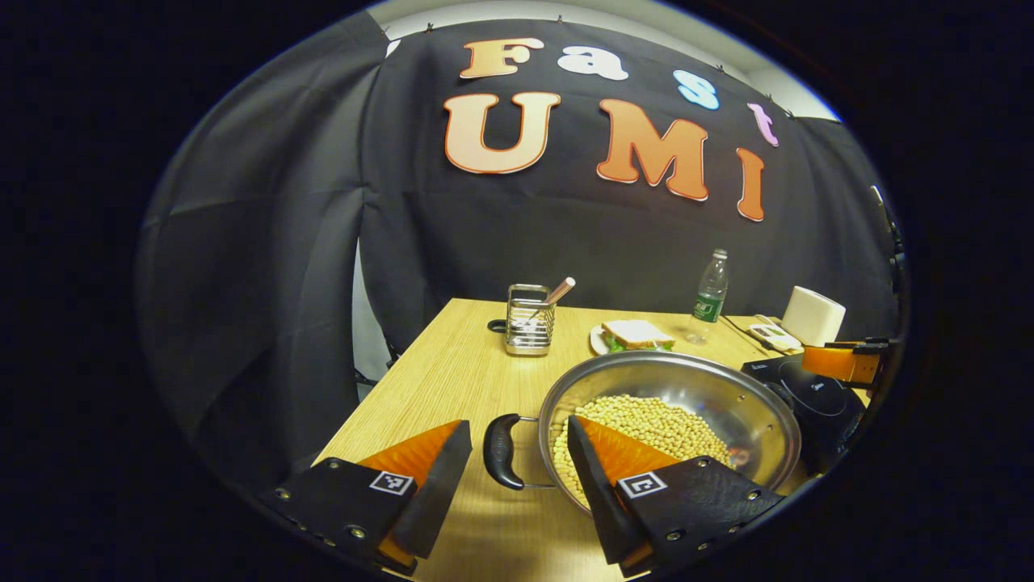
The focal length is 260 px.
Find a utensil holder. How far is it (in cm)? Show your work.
Location: (529, 312)
Edges: (507, 318), (553, 321)
Size in the image = √((553 − 507)² + (321 − 318)²) = 46 px
Actual size ≈ 7.1 cm
Depth = focal length × actual size / size in the image = 260 × 7.1 / 46 = 40.1 cm
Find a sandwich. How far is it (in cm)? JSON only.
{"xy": [630, 334], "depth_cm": 40.9}
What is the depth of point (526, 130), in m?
0.52
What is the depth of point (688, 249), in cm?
60.6
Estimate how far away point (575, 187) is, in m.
0.57
